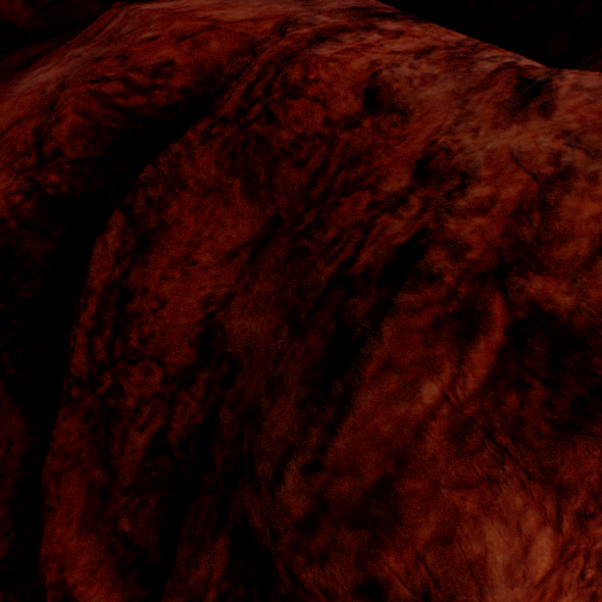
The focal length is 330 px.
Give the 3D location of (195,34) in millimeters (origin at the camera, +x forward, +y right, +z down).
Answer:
(2243, -741, -1871)

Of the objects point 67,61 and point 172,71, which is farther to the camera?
point 67,61

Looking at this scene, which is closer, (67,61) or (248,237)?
(248,237)

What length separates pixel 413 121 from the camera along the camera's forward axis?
1897mm

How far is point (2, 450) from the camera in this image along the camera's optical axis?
291 cm

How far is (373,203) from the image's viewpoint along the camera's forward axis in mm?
1709

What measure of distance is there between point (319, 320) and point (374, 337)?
0.29 metres

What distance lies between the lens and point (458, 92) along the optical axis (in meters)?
1.93

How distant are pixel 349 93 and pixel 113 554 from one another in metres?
3.07

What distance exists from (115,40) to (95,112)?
0.89 m

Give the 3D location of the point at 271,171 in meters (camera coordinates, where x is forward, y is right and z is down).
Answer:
(1.85, -0.17, -0.74)

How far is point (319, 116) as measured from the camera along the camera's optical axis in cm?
191

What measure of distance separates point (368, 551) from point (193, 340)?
1303 mm

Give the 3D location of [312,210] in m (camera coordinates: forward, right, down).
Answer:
(1.82, 0.07, -0.51)

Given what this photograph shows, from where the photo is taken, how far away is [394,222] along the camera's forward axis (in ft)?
5.23

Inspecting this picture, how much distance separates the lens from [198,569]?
66.2 inches

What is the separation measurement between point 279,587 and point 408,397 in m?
0.98

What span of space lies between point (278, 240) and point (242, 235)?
203 mm

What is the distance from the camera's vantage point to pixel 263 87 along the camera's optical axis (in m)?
1.87

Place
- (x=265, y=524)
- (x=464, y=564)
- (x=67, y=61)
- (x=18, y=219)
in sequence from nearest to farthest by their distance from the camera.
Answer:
1. (x=464, y=564)
2. (x=265, y=524)
3. (x=18, y=219)
4. (x=67, y=61)

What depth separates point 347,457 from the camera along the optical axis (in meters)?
1.21

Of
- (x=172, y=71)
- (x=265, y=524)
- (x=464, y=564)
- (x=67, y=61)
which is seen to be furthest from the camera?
(x=67, y=61)
